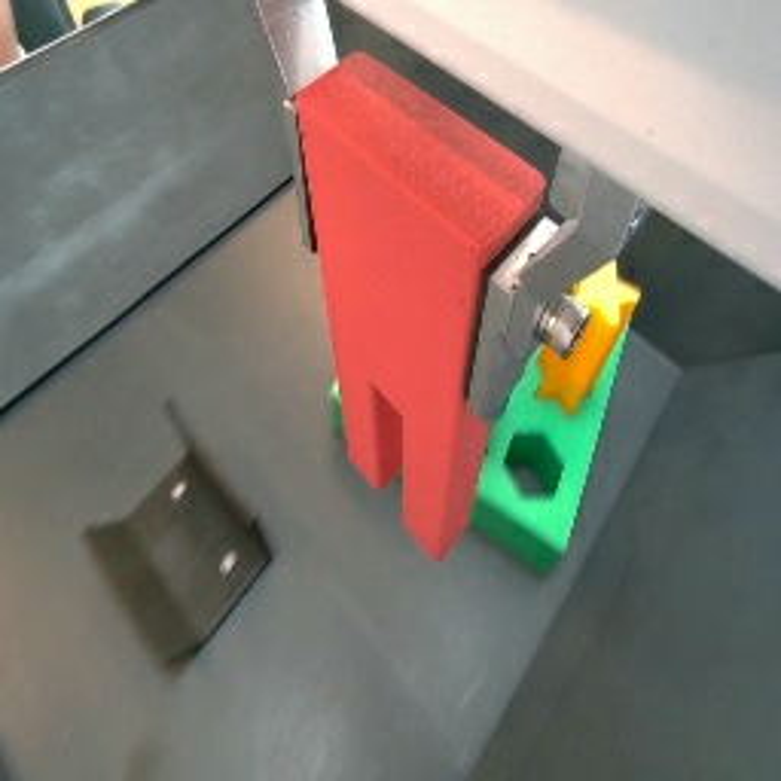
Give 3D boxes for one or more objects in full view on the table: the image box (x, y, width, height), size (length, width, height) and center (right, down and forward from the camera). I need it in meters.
- black metal bracket: [85, 403, 187, 259]; [0.122, 0.105, 0.043]; [-0.184, 0.100, 0.409] m

